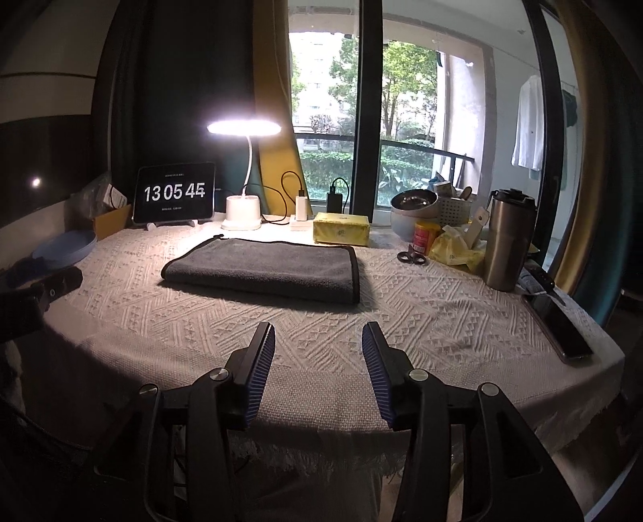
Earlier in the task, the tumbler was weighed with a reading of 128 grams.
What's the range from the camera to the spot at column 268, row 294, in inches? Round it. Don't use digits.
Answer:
thirteen inches
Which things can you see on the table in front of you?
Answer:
I can see a digital clock, a lamp, a folded grey cloth, a yellow pack, scissors, stacked bowls, a tumbler and a phone, among other things.
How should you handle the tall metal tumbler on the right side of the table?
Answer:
Grip it firmly around the middle of its body and keep it upright in case there is liquid inside.
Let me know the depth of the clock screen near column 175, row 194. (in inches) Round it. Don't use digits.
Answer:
twenty-four inches
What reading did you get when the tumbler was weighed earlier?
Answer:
128 grams
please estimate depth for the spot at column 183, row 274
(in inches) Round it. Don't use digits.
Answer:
thirteen inches
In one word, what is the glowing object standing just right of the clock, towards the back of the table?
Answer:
Lamp
